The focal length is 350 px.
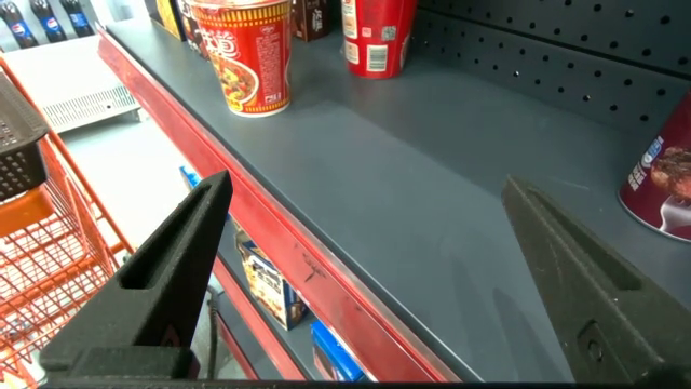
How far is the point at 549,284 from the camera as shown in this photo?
0.096 metres

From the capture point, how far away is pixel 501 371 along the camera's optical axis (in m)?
0.187

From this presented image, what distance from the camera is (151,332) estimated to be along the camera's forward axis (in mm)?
70

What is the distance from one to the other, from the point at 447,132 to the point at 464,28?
5.91 inches

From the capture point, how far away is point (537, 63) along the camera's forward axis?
36.8 centimetres

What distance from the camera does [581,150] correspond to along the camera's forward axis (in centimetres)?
31.8

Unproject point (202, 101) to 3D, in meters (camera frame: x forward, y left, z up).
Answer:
(0.409, 0.165, 0.108)

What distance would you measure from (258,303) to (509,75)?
20.88 inches

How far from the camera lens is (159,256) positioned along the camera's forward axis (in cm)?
8.7

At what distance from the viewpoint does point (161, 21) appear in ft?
1.985

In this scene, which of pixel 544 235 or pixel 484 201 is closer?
pixel 544 235

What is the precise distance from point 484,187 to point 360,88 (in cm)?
20.5

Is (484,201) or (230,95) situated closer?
(484,201)

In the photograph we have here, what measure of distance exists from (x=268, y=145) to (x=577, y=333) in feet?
0.971

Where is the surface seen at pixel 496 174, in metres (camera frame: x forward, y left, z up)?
(0.298, -0.128, 0.016)

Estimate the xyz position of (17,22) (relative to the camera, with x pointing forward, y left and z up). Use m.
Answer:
(1.551, 1.445, 0.760)

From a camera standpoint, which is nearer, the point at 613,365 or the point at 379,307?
the point at 613,365

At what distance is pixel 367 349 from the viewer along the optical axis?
224 mm

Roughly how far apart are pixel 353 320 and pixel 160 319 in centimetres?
17.1

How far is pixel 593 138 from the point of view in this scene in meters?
0.330

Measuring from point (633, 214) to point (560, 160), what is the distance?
0.238 ft

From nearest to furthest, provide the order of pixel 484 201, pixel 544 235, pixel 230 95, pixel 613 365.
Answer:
1. pixel 613 365
2. pixel 544 235
3. pixel 484 201
4. pixel 230 95

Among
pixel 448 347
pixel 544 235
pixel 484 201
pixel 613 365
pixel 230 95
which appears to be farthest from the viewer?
pixel 230 95
